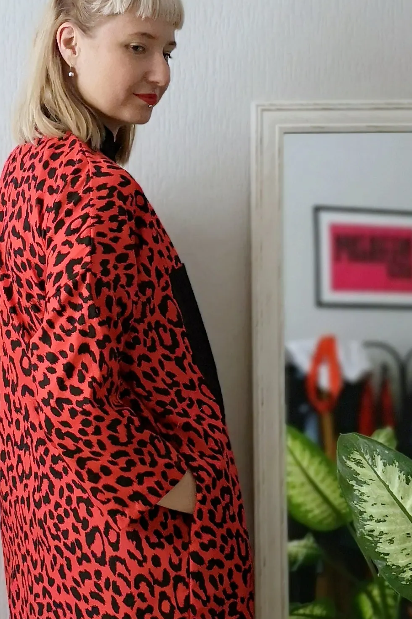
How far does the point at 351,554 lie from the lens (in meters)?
1.55

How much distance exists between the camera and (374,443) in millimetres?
1206

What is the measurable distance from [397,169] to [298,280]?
0.26 m

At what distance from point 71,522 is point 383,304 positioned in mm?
696

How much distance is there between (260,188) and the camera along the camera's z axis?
1.58 metres

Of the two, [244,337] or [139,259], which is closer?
[139,259]

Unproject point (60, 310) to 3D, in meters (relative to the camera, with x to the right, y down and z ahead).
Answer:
(-0.17, 0.00, 1.11)

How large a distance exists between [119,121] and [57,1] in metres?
0.19

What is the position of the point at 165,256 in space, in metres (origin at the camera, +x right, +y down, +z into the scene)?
(-0.05, -0.07, 1.21)

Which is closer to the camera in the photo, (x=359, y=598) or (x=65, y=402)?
(x=65, y=402)

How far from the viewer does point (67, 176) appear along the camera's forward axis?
3.83ft

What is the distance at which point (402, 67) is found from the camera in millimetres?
1631

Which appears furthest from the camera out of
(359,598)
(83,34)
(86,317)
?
(359,598)

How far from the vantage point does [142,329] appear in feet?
3.87

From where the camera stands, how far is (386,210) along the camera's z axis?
159 centimetres

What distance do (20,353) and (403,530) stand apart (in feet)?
1.78

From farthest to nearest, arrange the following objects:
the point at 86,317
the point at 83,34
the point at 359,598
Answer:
1. the point at 359,598
2. the point at 83,34
3. the point at 86,317

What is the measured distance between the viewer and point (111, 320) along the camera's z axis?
1104 millimetres

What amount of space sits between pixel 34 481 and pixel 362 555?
0.62m

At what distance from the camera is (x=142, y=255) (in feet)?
3.86

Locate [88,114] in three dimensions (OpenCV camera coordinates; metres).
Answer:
(-0.16, -0.27, 1.29)

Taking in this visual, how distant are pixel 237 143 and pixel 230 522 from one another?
0.70 meters
